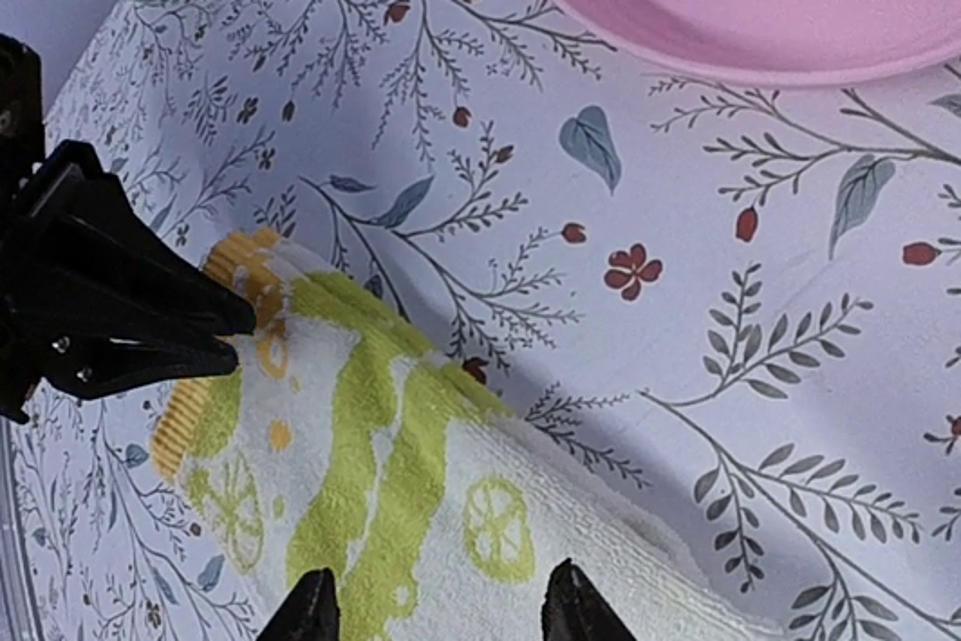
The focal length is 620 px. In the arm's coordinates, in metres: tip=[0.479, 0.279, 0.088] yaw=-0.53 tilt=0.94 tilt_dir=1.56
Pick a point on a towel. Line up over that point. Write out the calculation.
Towel: pixel (351, 454)
Where the gripper would land: (580, 550)
Offset right in the picture ≈ -0.082 m
Offset up in the picture ≈ 0.031 m
Picture right, in the arm's axes = (cos(yaw), sin(yaw)) = (cos(-0.53), sin(-0.53)) = (0.863, -0.506)
Picture up, in the arm's axes = (-sin(yaw), cos(yaw)) = (0.506, 0.863)
Move = offset right × picture right + offset up × picture up = -0.082 × (0.863, -0.506) + 0.031 × (0.506, 0.863) = (-0.055, 0.068) m
Goal = tip + move = (0.479, 0.279) + (-0.055, 0.068) = (0.424, 0.347) m
Distance to move = √((-0.055)² + 0.068²) = 0.087 m
Lined up to begin with (within 0.02 m)? 0.087 ≥ 0.02, so no
